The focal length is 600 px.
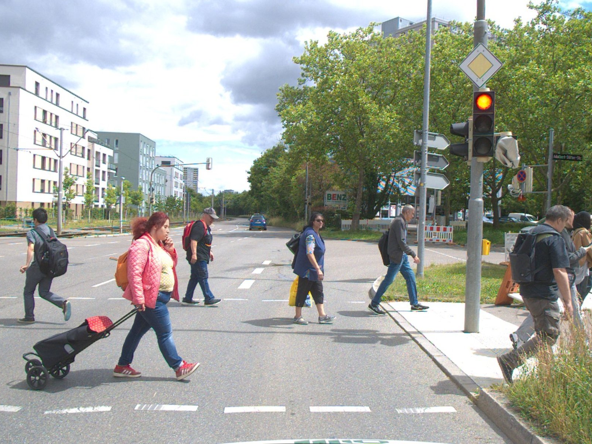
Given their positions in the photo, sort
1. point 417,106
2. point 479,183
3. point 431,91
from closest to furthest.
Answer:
point 431,91 → point 417,106 → point 479,183

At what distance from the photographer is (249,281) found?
13710 mm

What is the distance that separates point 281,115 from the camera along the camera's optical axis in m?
42.3

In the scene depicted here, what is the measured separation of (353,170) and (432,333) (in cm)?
4428

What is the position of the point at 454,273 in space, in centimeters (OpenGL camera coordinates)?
(405, -126, -1514)

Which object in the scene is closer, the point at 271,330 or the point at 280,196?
the point at 271,330

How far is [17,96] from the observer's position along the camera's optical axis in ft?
232

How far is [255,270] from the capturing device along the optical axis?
16.3 m

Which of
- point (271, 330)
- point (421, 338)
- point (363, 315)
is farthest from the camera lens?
point (363, 315)

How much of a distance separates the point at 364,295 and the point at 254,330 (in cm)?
419

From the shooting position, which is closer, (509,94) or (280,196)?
(509,94)

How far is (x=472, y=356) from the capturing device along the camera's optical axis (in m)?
6.58

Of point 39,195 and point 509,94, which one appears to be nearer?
point 509,94

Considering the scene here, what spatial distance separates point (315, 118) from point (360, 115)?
391 centimetres

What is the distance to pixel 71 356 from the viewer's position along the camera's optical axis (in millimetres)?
5316

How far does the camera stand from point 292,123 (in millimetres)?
45228

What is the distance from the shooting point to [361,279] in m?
14.7

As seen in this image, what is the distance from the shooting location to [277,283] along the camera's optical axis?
13582 mm

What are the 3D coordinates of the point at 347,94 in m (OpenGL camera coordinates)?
(3.59, 8.35, -40.93)

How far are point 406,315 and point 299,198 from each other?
49.8m

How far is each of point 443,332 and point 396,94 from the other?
3678 cm

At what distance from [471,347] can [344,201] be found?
48.4 meters

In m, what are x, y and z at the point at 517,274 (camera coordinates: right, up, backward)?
(1.98, -0.45, -5.29)
